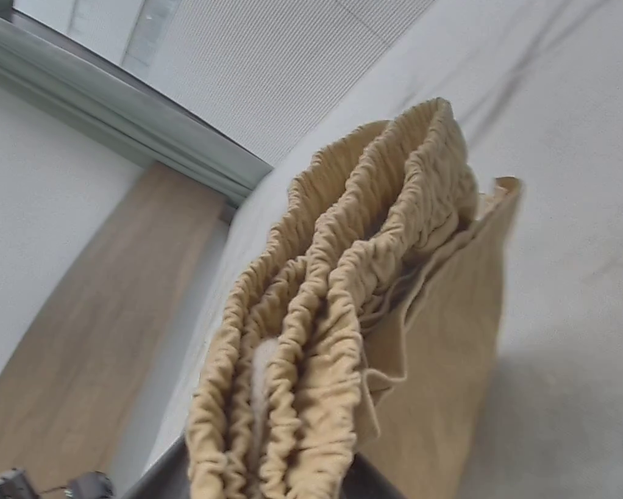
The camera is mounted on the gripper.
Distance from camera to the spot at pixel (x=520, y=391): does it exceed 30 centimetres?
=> No
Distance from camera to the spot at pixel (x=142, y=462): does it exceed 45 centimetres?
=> Yes
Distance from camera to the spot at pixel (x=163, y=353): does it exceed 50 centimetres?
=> Yes
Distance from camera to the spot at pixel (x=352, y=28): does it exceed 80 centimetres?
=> Yes
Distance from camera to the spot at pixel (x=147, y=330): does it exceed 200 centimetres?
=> No
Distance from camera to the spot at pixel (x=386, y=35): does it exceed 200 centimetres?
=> No
